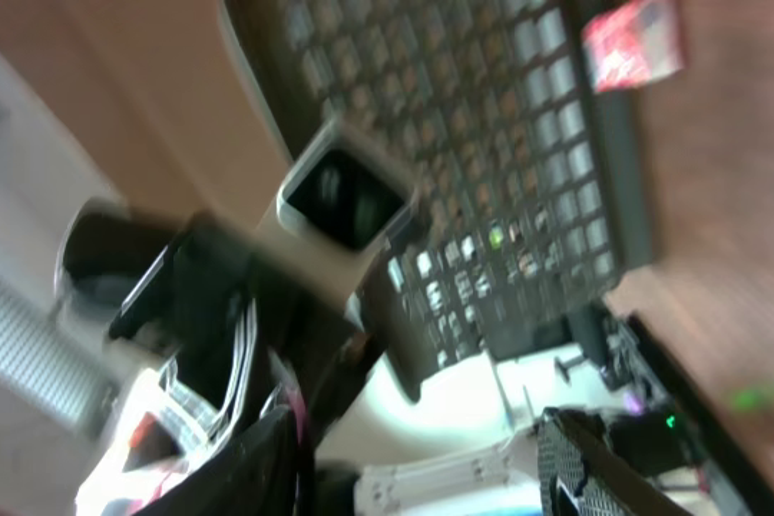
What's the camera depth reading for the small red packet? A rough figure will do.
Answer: Relative to the camera, the small red packet sits at a depth of 297mm.
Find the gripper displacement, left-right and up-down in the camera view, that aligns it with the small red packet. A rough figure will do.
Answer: To point right at the small red packet, I need to shift 135mm to the right and 74mm up.
